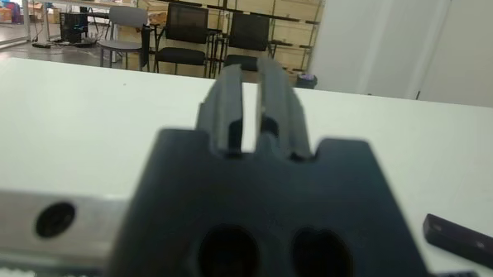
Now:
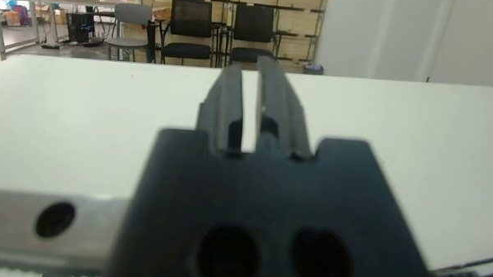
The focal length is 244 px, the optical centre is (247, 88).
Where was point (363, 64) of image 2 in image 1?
[355, 76]
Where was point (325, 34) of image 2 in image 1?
[319, 45]
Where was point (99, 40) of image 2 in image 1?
[92, 41]
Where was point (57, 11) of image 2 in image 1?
[50, 10]
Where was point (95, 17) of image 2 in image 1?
[89, 18]
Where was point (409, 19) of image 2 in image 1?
[401, 34]
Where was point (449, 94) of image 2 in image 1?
[441, 112]
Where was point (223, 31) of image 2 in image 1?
[219, 37]
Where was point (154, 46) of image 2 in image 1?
[148, 50]
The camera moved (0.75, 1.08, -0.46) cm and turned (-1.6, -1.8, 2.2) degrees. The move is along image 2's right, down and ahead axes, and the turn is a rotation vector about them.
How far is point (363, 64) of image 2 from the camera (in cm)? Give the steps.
In image 1: (355, 76)
Lens distortion: small
With the camera's turn undone = (355, 76) rotated by (1.6, 1.8, -2.2) degrees = (364, 65)
Shift in x = 364 - 363 = 1 px, too small to triangulate
Estimated depth ≈ 274.0 cm
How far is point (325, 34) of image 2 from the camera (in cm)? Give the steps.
In image 1: (319, 45)
Lens distortion: small
With the camera's turn undone = (319, 45) rotated by (1.6, 1.8, -2.2) degrees = (326, 35)
Shift in x = 326 - 325 = 1 px, too small to triangulate
Estimated depth ≈ 276.1 cm
